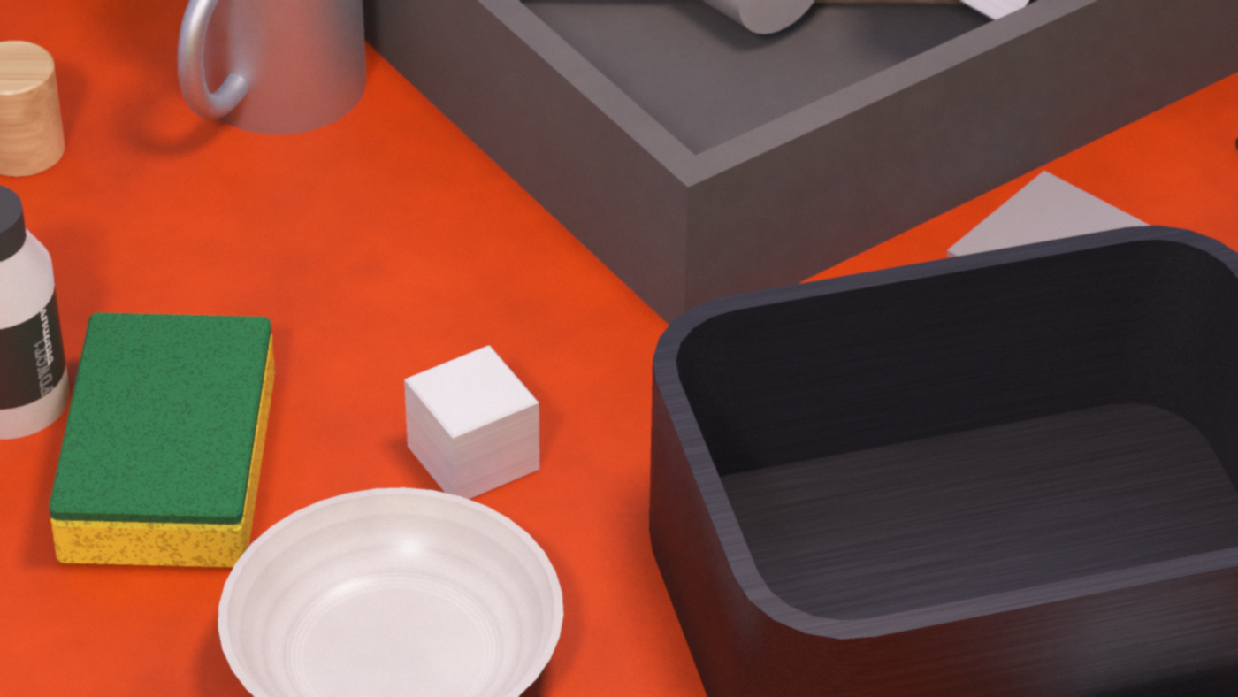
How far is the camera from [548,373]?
4.118ft

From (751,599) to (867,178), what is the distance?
0.272 metres

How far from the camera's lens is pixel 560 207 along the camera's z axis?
4.308 feet

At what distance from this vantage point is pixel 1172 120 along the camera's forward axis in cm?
137.0

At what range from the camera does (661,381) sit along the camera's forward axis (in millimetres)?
1130

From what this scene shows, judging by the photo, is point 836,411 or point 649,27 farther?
point 649,27

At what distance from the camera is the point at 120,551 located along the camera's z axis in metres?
1.173

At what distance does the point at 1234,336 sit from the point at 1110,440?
6.8cm

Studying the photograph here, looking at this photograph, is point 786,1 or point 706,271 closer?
point 706,271

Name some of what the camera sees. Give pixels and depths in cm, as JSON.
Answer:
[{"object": "bowl", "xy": [391, 601], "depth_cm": 116.3}, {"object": "cube", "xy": [472, 424], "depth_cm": 118.4}]

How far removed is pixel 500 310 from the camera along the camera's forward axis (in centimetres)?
128.1

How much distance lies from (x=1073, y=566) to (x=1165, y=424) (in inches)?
3.29

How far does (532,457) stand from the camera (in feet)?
3.971

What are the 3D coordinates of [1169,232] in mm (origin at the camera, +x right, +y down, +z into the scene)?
(196, -41, 1190)

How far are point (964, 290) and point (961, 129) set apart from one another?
13.7cm

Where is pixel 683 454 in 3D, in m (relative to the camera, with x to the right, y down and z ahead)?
(0.021, 0.035, 1.109)

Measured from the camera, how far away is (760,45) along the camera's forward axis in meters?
1.400
